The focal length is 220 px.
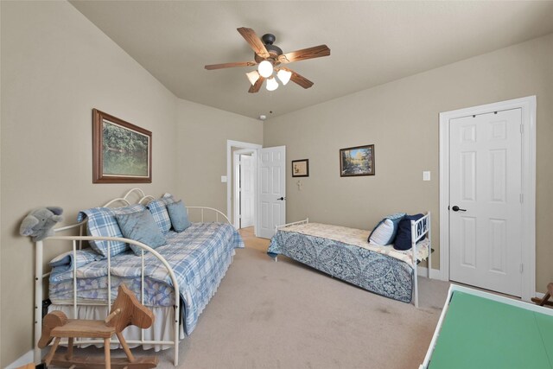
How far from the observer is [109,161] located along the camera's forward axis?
7.26ft

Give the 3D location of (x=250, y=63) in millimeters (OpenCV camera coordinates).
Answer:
(-242, -1110, 2045)

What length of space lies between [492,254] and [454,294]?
1.70 metres

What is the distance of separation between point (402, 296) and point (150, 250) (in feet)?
7.49

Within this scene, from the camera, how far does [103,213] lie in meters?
1.84

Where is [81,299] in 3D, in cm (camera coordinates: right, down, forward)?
(-130, 77, 149)

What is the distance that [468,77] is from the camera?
250cm

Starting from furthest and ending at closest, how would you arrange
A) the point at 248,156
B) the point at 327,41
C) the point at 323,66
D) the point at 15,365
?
1. the point at 248,156
2. the point at 323,66
3. the point at 327,41
4. the point at 15,365

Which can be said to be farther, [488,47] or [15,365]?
[488,47]

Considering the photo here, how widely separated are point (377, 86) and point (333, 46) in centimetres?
127

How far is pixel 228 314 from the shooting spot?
2010mm

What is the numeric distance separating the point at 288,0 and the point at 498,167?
2.64 meters

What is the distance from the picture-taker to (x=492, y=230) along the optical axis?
2381mm

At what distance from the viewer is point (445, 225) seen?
266 centimetres

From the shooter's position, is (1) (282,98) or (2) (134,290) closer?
(2) (134,290)

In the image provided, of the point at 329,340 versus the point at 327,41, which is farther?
the point at 327,41

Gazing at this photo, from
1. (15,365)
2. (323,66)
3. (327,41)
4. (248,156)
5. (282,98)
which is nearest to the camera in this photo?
(15,365)

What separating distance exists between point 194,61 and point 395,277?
10.4 ft

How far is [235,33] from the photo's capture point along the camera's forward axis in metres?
2.07

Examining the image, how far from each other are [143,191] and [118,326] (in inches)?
75.7

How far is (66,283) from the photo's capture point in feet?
4.85

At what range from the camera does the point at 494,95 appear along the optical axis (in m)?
2.36

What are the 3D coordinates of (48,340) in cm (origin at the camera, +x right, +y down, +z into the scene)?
(-129, 89, 126)
